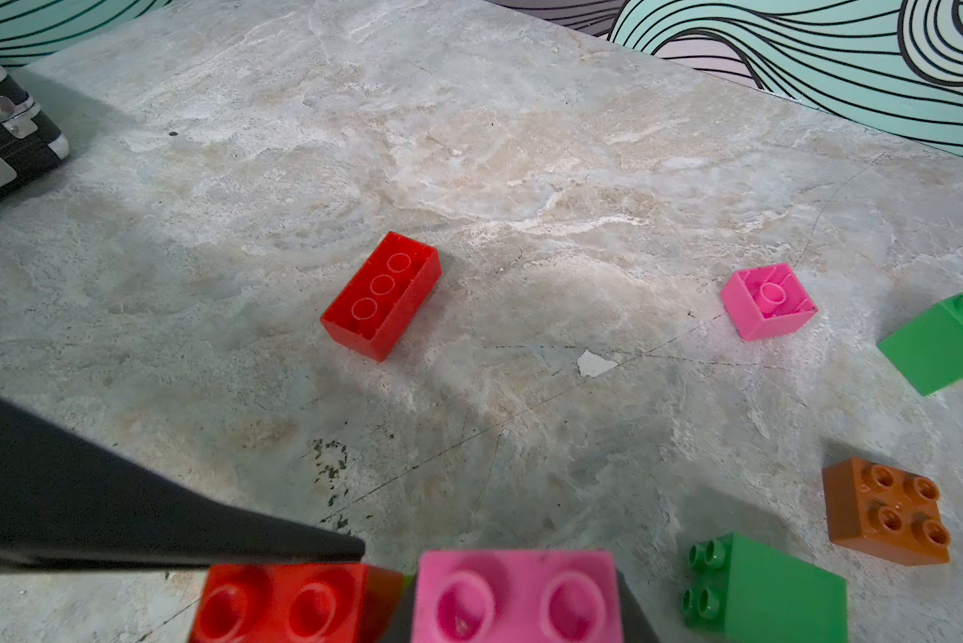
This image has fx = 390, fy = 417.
How far is it from the fingertips to the orange brick located at [880, 503]? About 17.1 cm
the green brick located at [760, 598] or the red lego brick located at [366, 320] closer to fingers The green brick
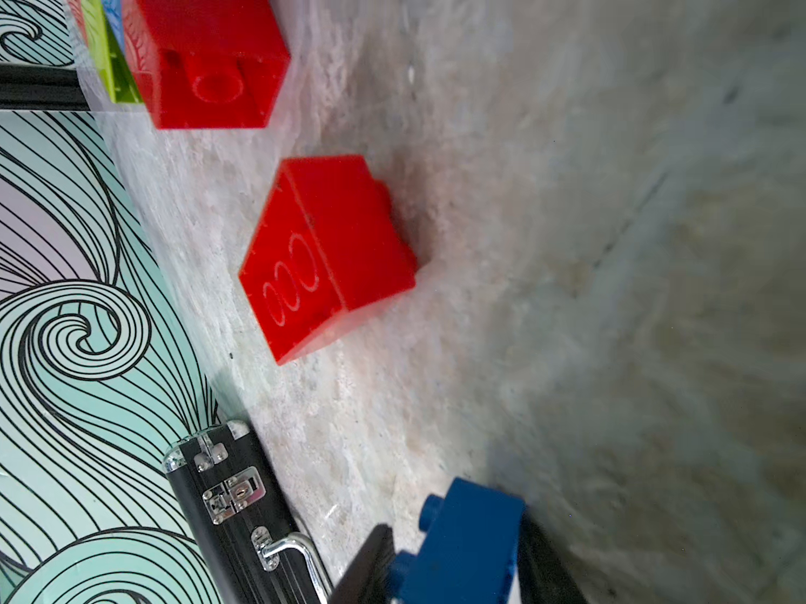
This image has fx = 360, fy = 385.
How far is it from the fingertips to the blue lego brick located at [452, 583]? About 1.7 cm
